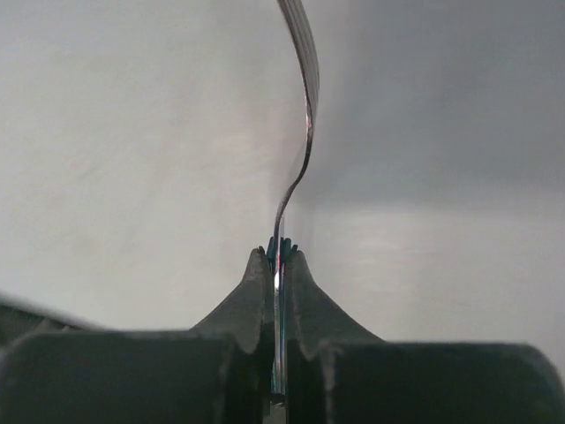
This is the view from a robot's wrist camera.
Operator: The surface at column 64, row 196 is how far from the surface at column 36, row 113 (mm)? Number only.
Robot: 57
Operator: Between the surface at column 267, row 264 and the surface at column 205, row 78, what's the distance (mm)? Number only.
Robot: 74
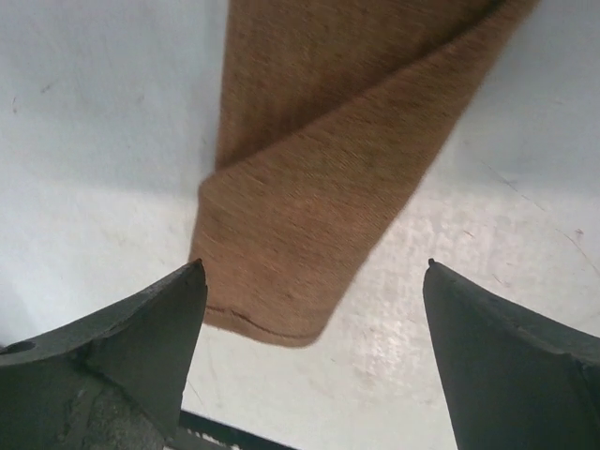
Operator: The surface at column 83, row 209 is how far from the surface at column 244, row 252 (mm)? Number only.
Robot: 128
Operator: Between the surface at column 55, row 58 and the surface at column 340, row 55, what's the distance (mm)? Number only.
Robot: 153
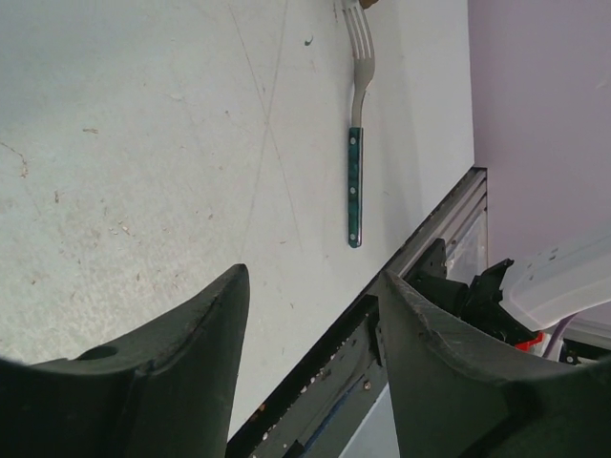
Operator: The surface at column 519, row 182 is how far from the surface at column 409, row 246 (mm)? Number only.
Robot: 299
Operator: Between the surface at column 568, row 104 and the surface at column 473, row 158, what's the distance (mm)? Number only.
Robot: 150
